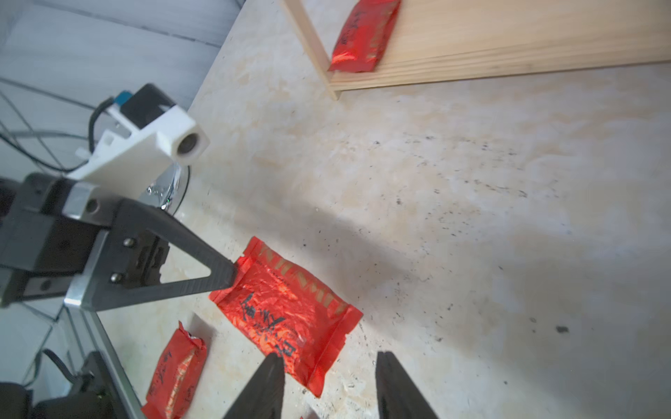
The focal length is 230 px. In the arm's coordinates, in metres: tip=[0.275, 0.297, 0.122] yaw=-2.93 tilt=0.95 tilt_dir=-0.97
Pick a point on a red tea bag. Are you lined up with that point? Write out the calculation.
Red tea bag: pixel (286, 313)
Where the gripper would land if lowered straight down: (397, 342)
Gap right in the image ≈ -0.043 m
Gap up in the image ≈ 0.017 m
Image right, in the arm's axes = (cos(yaw), sin(yaw)) = (cos(-2.93), sin(-2.93)) = (-0.978, -0.210)
Image up, in the arm's axes = (-sin(yaw), cos(yaw)) = (0.210, -0.978)
Move = gap right · image right + gap up · image up = -0.043 · (-0.978, -0.210) + 0.017 · (0.210, -0.978) = (0.046, -0.008) m
Target = tip + move = (0.275, 0.297) + (0.046, -0.008) = (0.321, 0.289) m
Distance to move = √(0.046² + (-0.008)²) = 0.047 m
Lined up (within 0.02 m)? 0.047 ≥ 0.02, so no
